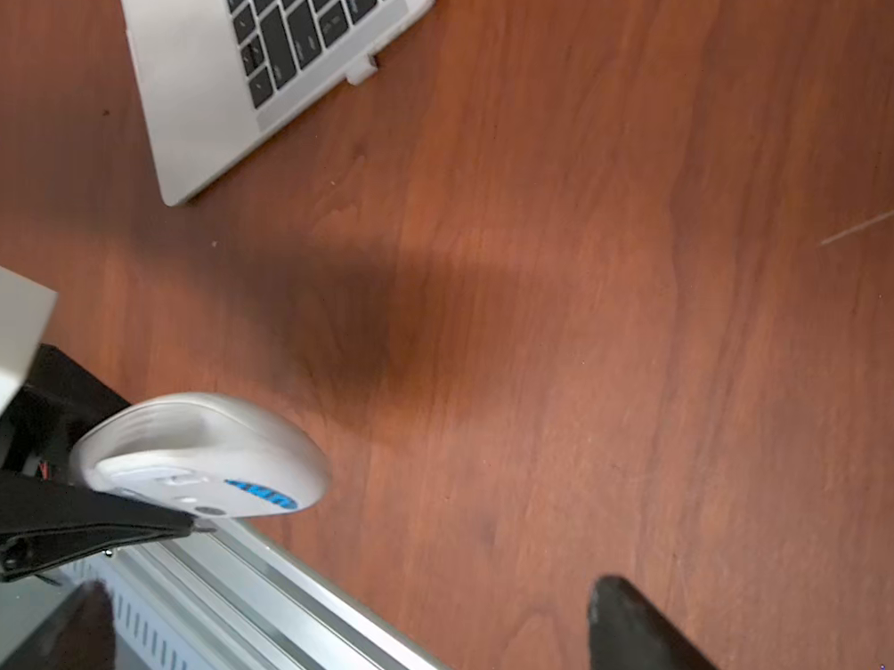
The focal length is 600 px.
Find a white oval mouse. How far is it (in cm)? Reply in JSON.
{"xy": [205, 454], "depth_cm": 22.1}
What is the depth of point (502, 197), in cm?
25.2
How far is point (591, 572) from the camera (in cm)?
23.0
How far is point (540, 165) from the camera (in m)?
0.242
